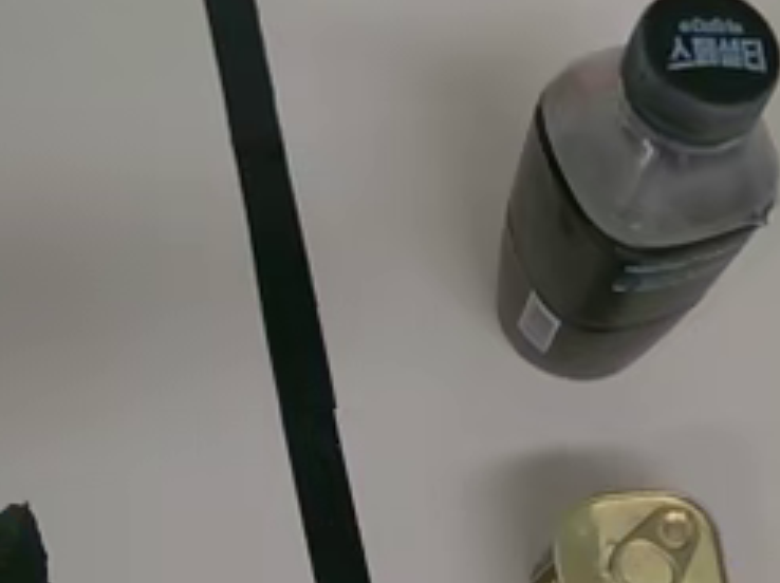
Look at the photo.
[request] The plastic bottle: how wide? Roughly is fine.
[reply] about 3 in
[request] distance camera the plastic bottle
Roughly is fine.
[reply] about 14 in
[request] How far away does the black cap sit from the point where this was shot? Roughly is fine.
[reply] about 13 in
